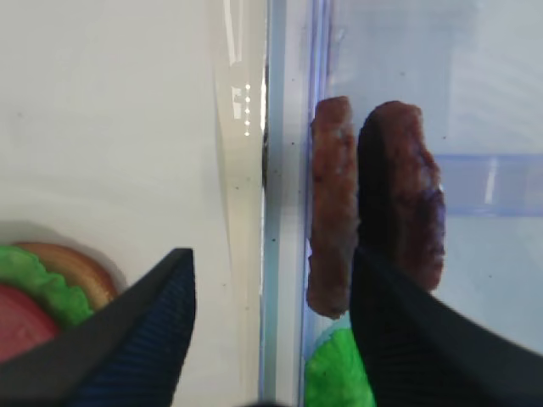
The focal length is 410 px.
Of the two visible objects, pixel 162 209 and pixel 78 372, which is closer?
pixel 78 372

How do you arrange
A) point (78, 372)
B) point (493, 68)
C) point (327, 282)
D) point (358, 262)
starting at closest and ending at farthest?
point (78, 372) < point (358, 262) < point (327, 282) < point (493, 68)

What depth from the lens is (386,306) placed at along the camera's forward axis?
0.092m

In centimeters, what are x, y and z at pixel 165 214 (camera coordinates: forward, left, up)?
(22.9, 6.0, -1.3)

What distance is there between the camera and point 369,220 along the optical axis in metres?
0.153

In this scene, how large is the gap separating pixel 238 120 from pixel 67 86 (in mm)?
88

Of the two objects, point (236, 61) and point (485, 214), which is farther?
point (485, 214)

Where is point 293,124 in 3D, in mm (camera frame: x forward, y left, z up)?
(217, -11, 35)

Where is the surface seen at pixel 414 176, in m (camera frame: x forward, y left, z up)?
(0.131, -0.044, 0.004)

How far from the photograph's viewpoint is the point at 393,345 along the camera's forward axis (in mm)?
87

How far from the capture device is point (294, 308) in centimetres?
24.5

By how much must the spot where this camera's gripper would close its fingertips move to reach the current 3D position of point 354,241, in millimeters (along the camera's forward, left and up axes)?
(9, -26, 9)

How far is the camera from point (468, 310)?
24.4 cm

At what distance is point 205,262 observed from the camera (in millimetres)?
236

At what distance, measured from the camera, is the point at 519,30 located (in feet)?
0.665

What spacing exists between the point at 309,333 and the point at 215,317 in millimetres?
57

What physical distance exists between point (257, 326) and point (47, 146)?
0.154 metres

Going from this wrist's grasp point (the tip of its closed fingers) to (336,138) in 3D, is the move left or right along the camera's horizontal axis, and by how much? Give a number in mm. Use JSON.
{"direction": "right", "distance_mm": 21}

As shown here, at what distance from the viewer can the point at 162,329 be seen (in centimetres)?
9.0

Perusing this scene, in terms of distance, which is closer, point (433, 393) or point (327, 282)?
point (433, 393)

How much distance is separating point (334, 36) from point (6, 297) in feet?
0.679

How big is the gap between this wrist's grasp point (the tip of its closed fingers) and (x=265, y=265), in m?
0.116

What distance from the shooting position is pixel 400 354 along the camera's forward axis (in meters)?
0.083

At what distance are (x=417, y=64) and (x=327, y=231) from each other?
0.398ft

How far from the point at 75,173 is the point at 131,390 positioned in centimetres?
17.9

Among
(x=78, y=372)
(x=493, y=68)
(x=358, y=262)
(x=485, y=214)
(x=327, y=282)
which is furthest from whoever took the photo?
(x=485, y=214)

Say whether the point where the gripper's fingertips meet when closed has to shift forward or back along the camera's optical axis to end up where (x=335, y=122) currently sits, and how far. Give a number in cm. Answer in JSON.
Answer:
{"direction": "forward", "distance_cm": 1.8}
